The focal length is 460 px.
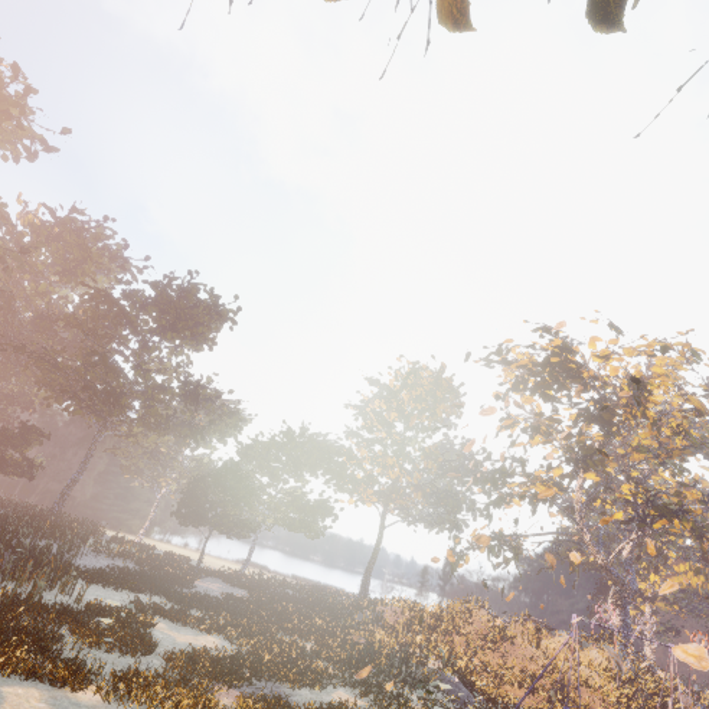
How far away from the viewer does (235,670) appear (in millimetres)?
14537

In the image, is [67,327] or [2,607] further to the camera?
[67,327]

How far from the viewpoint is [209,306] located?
48741 millimetres

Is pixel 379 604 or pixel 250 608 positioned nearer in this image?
pixel 250 608

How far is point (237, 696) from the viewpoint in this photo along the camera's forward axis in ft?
41.3

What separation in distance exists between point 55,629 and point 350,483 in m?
41.8

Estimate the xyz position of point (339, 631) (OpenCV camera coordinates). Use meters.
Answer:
(-0.93, 17.26, 27.44)

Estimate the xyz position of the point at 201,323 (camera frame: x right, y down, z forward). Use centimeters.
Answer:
(-1596, -297, 4811)

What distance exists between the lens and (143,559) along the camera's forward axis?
33092 mm

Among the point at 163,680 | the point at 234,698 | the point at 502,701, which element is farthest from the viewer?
the point at 502,701

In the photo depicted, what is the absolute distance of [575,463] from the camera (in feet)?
114

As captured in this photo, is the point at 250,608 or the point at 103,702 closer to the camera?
the point at 103,702

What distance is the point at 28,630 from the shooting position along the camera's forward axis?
1260 centimetres

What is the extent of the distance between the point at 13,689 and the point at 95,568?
16.7m

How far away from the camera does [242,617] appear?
22731mm

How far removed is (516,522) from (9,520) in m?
35.3

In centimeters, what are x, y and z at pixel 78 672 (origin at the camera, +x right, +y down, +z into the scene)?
(-691, 800, 1099)

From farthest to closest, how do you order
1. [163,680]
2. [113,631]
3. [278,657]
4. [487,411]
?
[278,657] → [113,631] → [163,680] → [487,411]

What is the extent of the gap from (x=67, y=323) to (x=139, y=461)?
60.1ft

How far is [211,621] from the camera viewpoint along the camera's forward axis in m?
20.2

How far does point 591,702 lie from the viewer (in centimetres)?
2881

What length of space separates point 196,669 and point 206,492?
2348 centimetres

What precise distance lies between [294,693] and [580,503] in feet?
106
